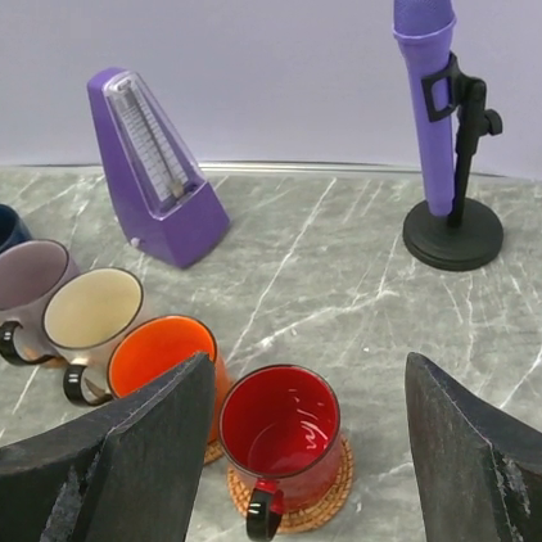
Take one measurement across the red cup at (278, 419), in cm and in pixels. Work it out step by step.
Actual span ≈ 11.0 cm
Edges: (263, 367), (304, 507)
Span in the image = sqrt((304 - 263)^2 + (507 - 367)^2) = 146 px
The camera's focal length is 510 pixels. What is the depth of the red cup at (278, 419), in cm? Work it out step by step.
Depth = focal length * actual span / span in the image = 510 * 11.0 / 146 = 38.4 cm
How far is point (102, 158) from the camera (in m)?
0.527
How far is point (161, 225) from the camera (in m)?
0.545
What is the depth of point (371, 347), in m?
0.504
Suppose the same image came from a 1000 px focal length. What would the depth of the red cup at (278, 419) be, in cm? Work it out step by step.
Depth = focal length * actual span / span in the image = 1000 * 11.0 / 146 = 75.3 cm
